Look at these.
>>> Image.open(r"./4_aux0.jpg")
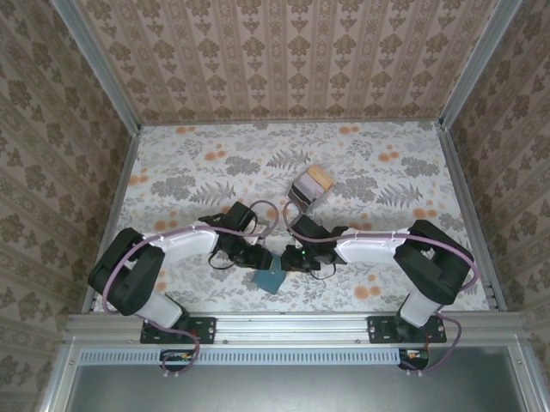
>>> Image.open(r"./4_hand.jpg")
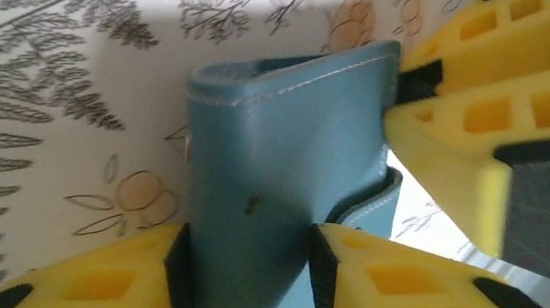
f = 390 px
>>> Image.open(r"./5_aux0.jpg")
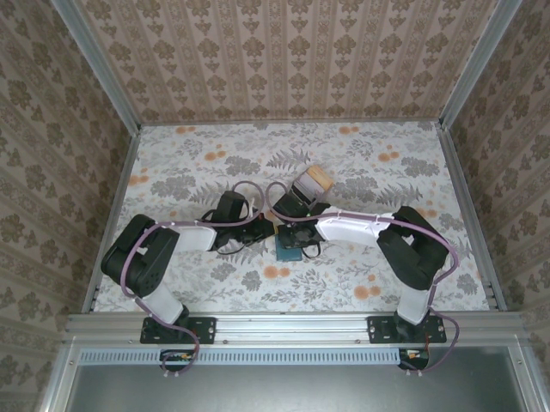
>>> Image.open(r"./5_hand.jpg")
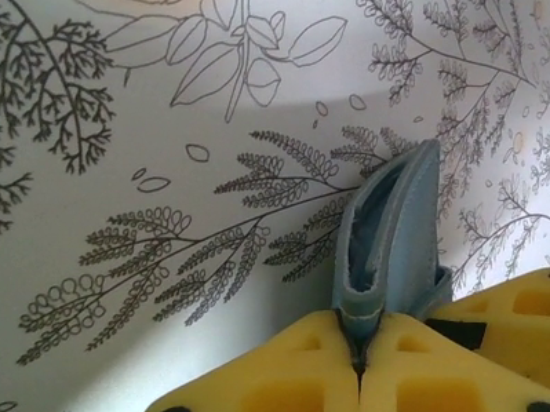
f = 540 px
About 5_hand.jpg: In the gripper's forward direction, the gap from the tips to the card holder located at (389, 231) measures seventeen millimetres.
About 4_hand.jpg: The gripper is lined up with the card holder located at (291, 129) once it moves eight millimetres to the right and thirty-three millimetres up.
